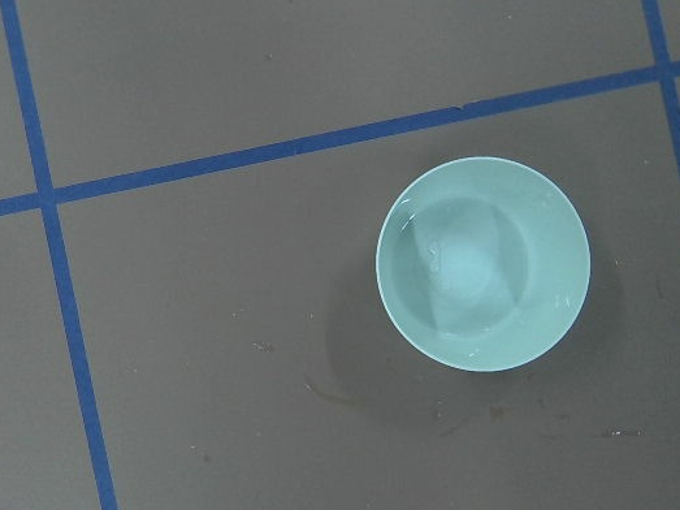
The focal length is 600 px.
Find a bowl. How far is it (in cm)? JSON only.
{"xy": [483, 263], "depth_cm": 38.5}
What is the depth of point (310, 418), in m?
0.39
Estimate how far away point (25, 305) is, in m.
0.39
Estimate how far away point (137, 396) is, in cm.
38.5
